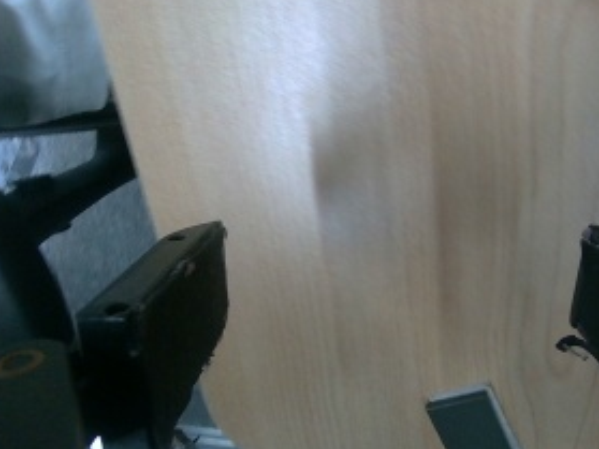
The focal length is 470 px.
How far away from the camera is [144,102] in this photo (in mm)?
141

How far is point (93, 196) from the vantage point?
33.4 cm

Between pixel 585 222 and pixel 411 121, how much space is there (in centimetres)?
5.4

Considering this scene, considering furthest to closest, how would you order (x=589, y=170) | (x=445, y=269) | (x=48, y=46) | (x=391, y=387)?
(x=48, y=46), (x=391, y=387), (x=445, y=269), (x=589, y=170)

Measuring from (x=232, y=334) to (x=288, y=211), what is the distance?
0.052m

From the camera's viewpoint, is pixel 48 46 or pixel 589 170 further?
pixel 48 46

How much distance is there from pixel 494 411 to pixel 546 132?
0.297 ft

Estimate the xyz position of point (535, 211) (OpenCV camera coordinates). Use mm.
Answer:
(63, -3, 119)

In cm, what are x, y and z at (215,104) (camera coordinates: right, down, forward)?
(-2.3, -3.4, 13.5)

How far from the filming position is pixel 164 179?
149mm

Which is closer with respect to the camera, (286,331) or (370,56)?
(370,56)

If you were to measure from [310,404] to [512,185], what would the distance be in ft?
0.338

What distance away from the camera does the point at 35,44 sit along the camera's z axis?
0.213 meters

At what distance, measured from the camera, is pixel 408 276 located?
0.449 feet

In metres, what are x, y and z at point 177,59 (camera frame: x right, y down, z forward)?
(-0.033, -0.046, 0.134)

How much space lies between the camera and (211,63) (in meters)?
0.131

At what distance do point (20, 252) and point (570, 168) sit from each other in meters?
0.178

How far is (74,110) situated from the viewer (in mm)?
274

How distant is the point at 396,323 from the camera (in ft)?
0.472

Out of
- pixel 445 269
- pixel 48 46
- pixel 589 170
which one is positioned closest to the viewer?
pixel 589 170

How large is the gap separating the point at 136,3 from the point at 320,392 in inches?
5.21

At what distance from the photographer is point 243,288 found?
0.156m

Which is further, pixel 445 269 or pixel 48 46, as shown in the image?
pixel 48 46
